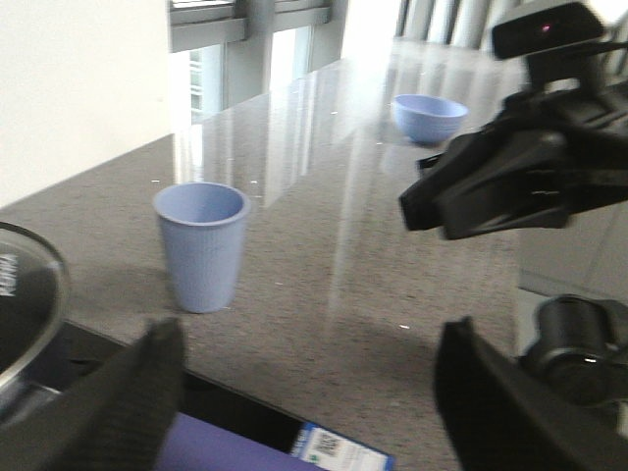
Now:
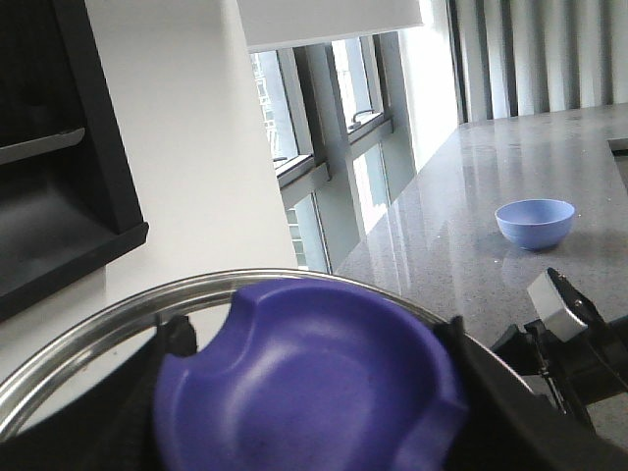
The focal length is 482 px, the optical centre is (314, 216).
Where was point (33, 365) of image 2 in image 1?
out of view
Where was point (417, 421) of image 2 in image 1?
moved
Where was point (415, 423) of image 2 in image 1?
moved
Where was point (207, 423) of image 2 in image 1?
moved
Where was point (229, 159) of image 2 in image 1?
out of view
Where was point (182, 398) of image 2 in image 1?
on the gripper
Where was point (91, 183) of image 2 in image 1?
out of view
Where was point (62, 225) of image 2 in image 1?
out of view
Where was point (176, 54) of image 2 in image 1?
out of view
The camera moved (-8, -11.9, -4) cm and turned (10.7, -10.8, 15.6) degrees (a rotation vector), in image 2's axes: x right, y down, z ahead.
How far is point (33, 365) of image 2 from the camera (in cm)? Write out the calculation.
In image 1: out of view, so can't triangulate
Depth ≈ 14.5 cm
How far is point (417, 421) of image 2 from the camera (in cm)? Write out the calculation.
In image 1: it moved, so can't triangulate
Depth ≈ 8.8 cm
